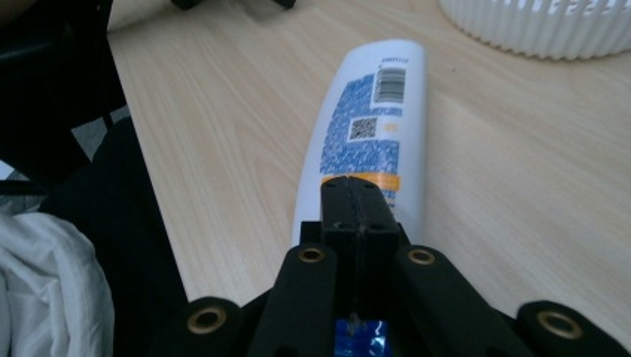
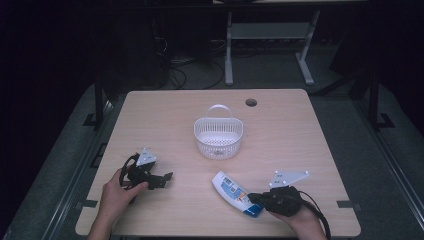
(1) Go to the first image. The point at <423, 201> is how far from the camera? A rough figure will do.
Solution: About 14 centimetres.
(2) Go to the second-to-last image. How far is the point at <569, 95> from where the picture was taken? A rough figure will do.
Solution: About 18 centimetres.
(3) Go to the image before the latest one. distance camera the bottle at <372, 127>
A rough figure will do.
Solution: About 15 centimetres.
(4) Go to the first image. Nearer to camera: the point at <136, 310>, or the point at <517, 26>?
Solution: The point at <517, 26>.
